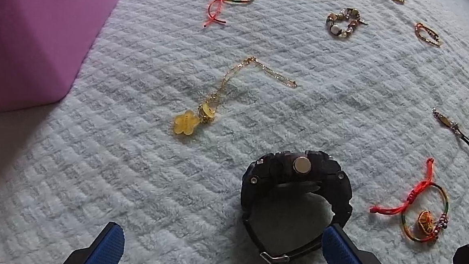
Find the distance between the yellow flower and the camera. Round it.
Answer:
18 centimetres.
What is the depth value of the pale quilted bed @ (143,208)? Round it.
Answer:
16 centimetres.
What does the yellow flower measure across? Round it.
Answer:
2 centimetres.
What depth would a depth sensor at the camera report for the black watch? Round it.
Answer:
13 centimetres.
